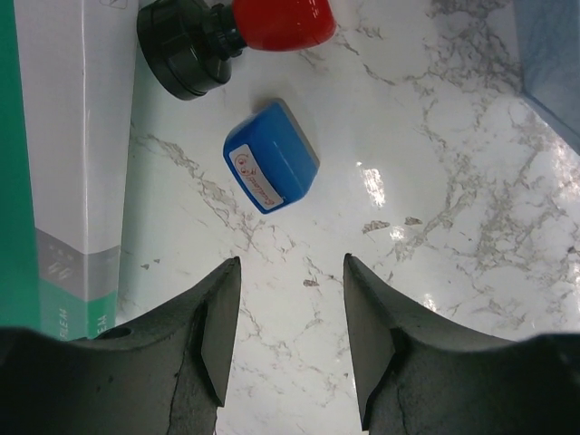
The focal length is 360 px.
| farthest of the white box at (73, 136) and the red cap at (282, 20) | The white box |
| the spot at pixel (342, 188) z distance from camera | 7.8 inches |
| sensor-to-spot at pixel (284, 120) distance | 6.6 inches |
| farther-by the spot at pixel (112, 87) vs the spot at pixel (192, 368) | 3.0 inches |
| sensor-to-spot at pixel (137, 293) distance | 11.2 inches |
